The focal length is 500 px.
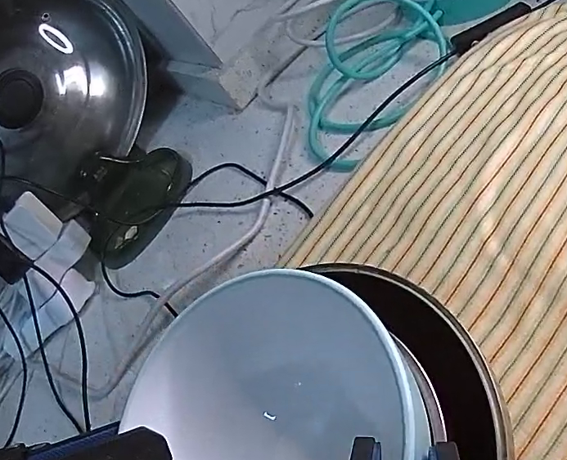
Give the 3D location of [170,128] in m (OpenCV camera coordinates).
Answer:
(-0.133, -0.120, 0.574)

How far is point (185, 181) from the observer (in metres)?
0.47

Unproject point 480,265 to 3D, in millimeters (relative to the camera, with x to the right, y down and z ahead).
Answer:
(93, 16, 226)

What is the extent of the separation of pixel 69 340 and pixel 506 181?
1.327 ft

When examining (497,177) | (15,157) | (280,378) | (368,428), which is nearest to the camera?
(368,428)

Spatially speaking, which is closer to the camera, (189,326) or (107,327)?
(189,326)

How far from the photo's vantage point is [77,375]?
0.42 meters

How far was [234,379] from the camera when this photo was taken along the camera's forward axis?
168 mm

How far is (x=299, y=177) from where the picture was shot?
15.22 inches

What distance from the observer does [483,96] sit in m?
0.29

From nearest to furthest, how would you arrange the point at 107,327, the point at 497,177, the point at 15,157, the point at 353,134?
the point at 497,177 → the point at 353,134 → the point at 107,327 → the point at 15,157

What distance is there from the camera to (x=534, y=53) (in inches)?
11.36

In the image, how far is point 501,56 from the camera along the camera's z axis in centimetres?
29.8

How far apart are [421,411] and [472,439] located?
0.087 ft

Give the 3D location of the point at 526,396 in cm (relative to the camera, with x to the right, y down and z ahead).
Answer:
(9.8, 6.6, 17.9)

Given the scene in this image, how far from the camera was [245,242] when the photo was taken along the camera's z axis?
37.4 centimetres

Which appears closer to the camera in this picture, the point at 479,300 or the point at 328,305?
the point at 328,305

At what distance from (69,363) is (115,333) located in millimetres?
68

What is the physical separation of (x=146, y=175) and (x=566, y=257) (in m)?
0.40

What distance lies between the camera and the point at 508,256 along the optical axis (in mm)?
220

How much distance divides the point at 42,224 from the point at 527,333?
0.42 metres

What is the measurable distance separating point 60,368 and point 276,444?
0.35 meters

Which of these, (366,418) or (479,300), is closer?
(366,418)
